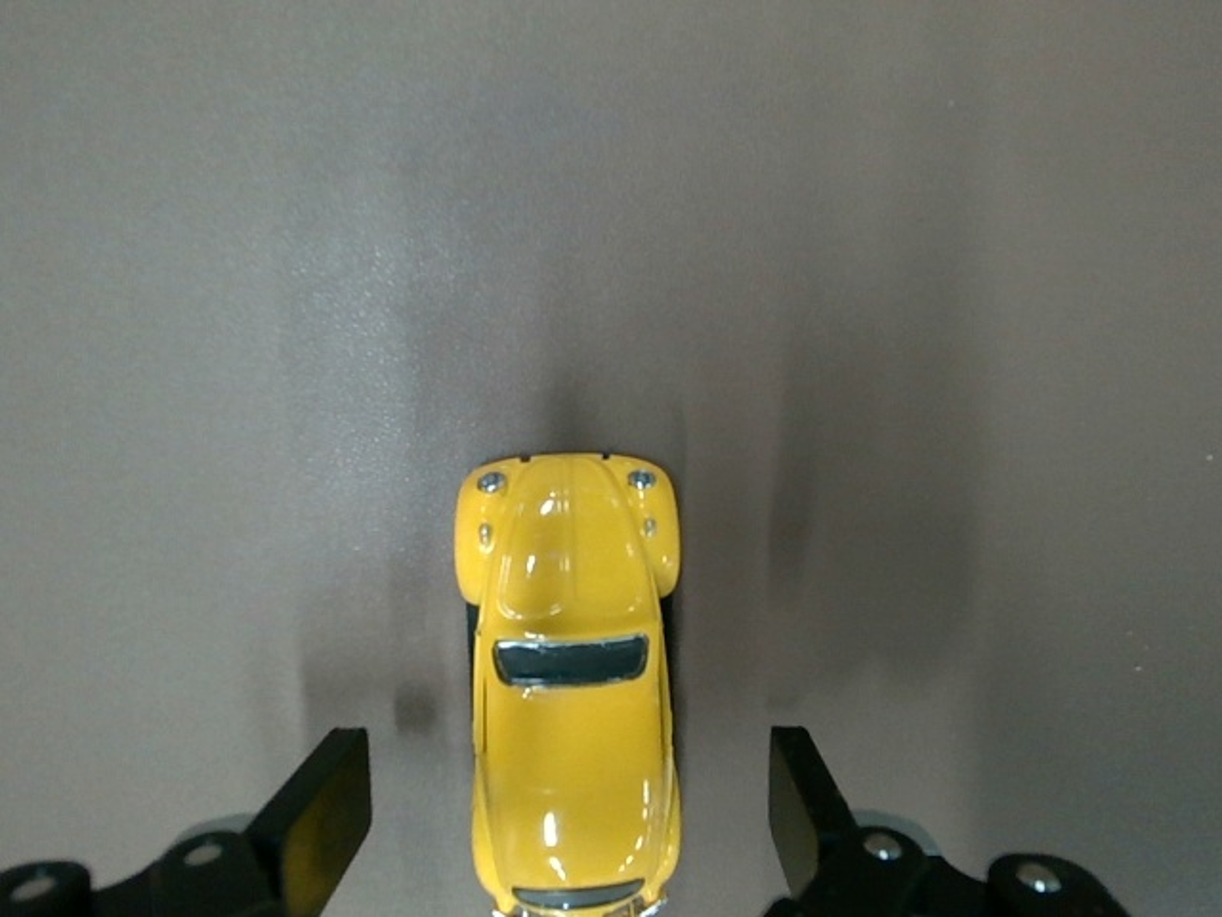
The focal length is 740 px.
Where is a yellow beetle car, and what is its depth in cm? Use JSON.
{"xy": [566, 539], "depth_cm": 14.9}
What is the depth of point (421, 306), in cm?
16.3
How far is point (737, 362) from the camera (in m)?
0.169
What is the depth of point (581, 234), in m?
0.164
